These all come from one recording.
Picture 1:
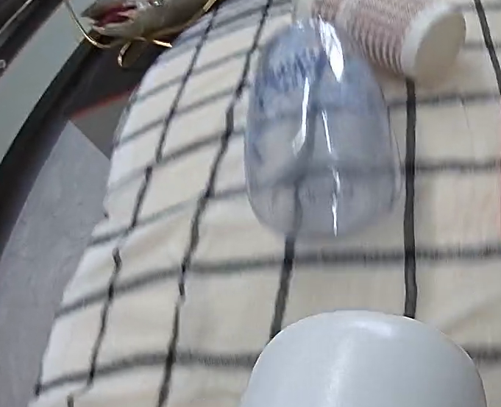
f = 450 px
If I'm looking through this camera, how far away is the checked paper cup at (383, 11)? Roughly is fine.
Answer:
Depth: 0.24 meters.
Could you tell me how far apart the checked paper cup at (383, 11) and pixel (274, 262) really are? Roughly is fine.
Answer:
I get 0.16 meters.
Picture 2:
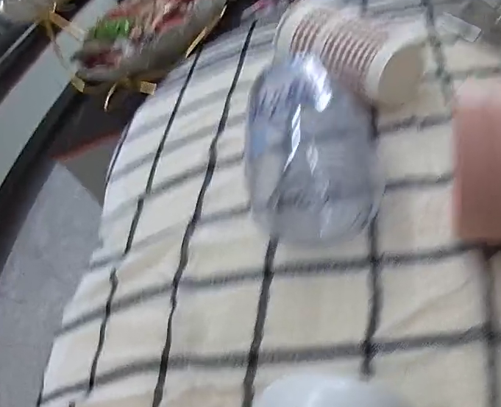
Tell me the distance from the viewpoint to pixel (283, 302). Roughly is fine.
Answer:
0.24 meters or so.
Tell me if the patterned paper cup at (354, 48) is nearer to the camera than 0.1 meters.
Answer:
No.
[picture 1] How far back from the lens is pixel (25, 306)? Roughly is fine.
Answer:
Around 1.19 meters.
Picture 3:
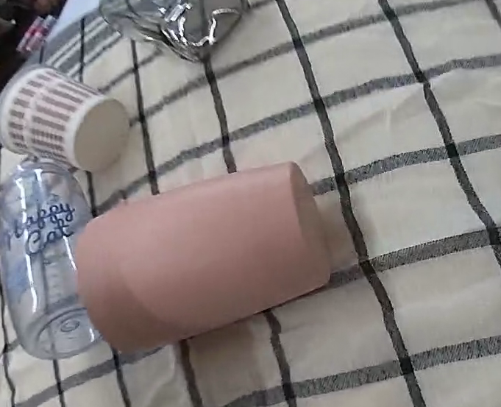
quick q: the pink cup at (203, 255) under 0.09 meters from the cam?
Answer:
No.
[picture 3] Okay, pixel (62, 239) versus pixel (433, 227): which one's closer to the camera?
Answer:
It looks like pixel (433, 227) is nearer.
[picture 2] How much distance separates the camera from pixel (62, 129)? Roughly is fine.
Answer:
The depth is 1.95 meters.
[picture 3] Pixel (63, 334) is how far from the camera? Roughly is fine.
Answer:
About 0.23 meters.
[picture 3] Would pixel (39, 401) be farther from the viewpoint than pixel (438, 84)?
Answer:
Yes.
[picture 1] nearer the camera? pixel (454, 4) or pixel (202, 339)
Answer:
That's pixel (202, 339).
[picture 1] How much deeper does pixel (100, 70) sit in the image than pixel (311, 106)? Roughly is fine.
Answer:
Pixel (100, 70) is 0.56 meters farther back.
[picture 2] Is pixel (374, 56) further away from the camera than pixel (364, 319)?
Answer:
Yes.
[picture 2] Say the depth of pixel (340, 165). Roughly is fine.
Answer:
Pixel (340, 165) sits about 0.23 meters away.
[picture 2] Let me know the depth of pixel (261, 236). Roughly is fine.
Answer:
It's 0.28 meters away.
